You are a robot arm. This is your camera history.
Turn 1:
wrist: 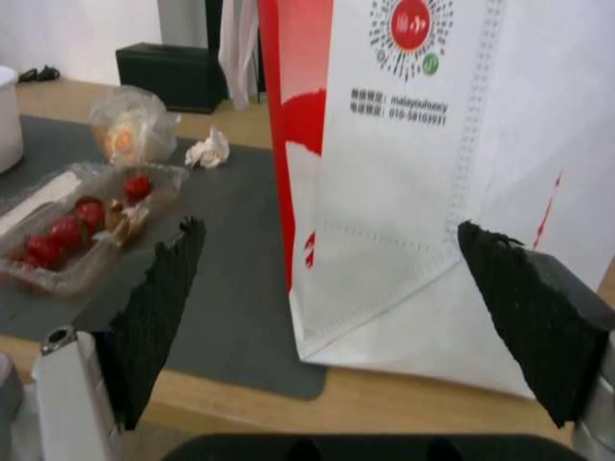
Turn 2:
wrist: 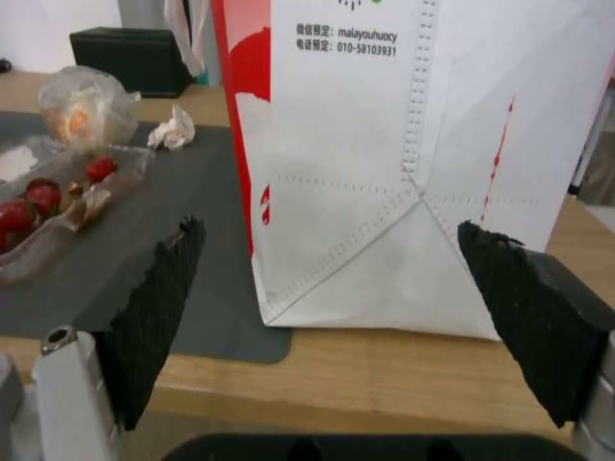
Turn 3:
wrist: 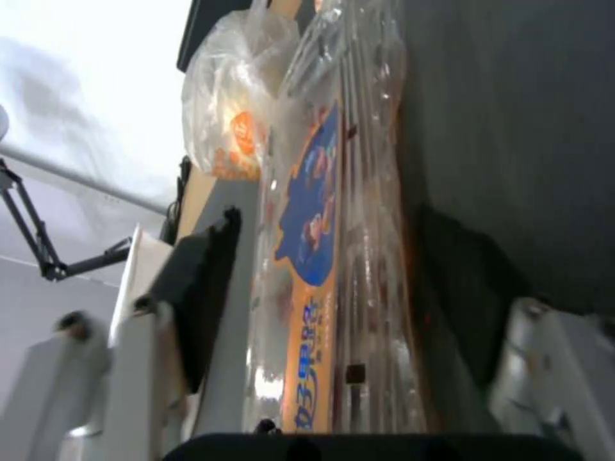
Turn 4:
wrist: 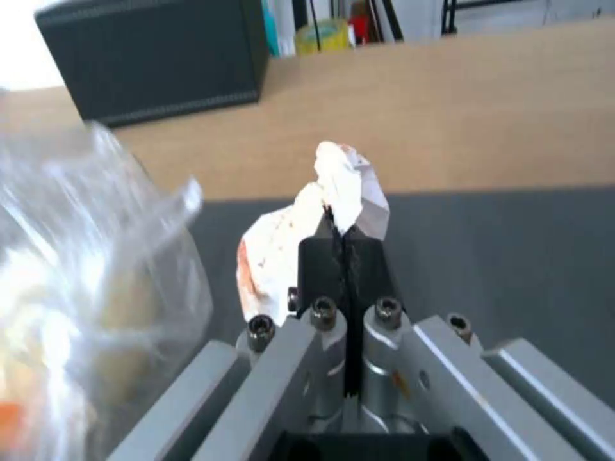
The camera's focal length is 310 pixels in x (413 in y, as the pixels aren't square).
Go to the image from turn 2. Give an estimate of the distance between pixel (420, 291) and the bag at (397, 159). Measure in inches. 3.0
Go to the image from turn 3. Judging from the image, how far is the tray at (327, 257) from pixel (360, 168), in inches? 1.2
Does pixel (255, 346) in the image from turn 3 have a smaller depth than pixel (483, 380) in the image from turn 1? Yes
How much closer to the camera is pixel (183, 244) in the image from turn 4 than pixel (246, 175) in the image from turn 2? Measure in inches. 3.6
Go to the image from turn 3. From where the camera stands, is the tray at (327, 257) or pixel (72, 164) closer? tray at (327, 257)
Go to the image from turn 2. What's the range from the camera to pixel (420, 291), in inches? 8.8
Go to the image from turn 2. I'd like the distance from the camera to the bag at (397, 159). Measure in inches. 7.6
